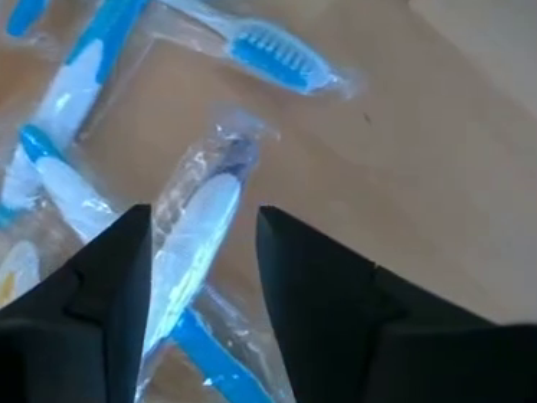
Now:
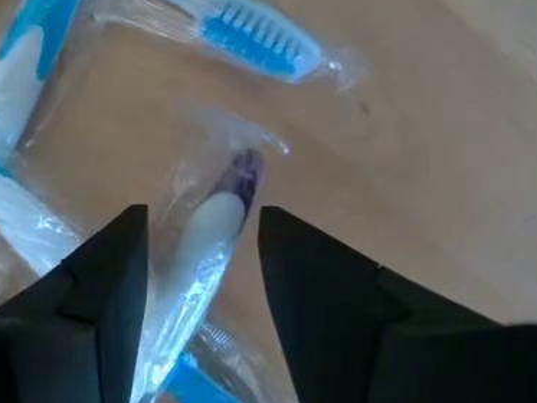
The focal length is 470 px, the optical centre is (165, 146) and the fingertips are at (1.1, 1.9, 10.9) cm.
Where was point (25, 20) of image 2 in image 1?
[90, 35]
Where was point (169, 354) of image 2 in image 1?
[174, 309]
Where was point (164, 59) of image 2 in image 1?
[201, 71]
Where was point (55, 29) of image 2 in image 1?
[113, 43]
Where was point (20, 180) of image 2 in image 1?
[75, 166]
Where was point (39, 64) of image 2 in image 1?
[98, 70]
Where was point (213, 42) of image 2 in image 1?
[240, 58]
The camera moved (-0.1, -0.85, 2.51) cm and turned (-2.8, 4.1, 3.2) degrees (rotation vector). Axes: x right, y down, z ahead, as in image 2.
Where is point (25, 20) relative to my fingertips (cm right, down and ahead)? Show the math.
In image 1: (90, 35)
Lens distortion: small
Corrected for the turn = (90, 35) rotated by (2.8, -4.1, -3.2) degrees = (47, 14)
Shift in x = 47 - 25 = 22 px
Pixels from centre = 47 - 165 = -118 px
Depth = (focal length · move right - pixels from centre · move ahead) / shift = (470 · (-0.1) - (-118) · 2.51) / 22 = (-47 - (-296.18)) / 22 = 249.18 / 22 = 11.3 cm
Right of the camera = (x - centre x) · depth / focal length = (25 - 165) · 11.3 / 470 = -3.4 cm
Down from the camera = (y - centre y) · depth / focal length = (20 - 146) · 11.3 / 470 = -3.0 cm
From the fingertips = (right, down, depth) - fingertips = (-3.4, -3.0, 11.3) - (1.1, 1.9, 10.9) = (-4.5, -4.9, 0.4) cm
Would closing now pinch that exact spot? no
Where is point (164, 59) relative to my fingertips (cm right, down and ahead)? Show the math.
In image 1: (201, 71)
Lens distortion: small
Corrected for the turn = (201, 71) rotated by (2.8, -4.1, -3.2) degrees = (163, 47)
Shift in y = 47 - 59 = -12 px
Pixels from centre = 47 - 146 = -99 px
Depth = (focal length · move down - pixels from centre · move ahead) / shift = (470 · (-0.85) - (-99) · 2.51) / (-12) = (-399.5 - (-248.49)) / (-12) = -151.01 / (-12) = 12.6 cm
Right of the camera = (x - centre x) · depth / focal length = (164 - 165) · 12.6 / 470 = 0.0 cm
Down from the camera = (y - centre y) · depth / focal length = (59 - 146) · 12.6 / 470 = -2.3 cm
From the fingertips = (right, down, depth) - fingertips = (0.0, -2.3, 12.6) - (1.1, 1.9, 10.9) = (-1.1, -4.2, 1.7) cm
Would closing now pinch that exact spot? no
